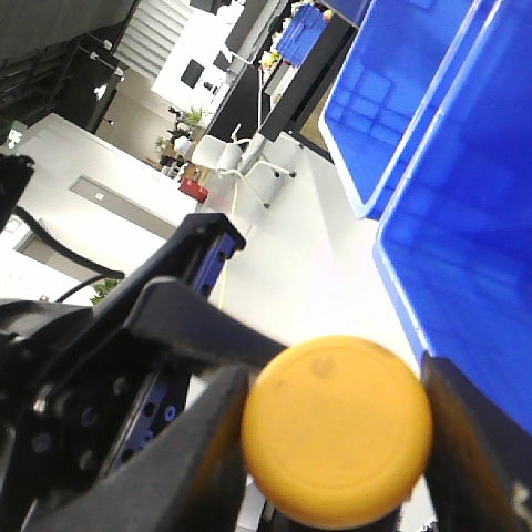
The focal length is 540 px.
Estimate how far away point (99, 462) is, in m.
0.17
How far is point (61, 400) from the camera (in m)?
0.16
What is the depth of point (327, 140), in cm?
77.7
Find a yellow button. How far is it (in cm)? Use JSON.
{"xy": [336, 423], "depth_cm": 9.5}
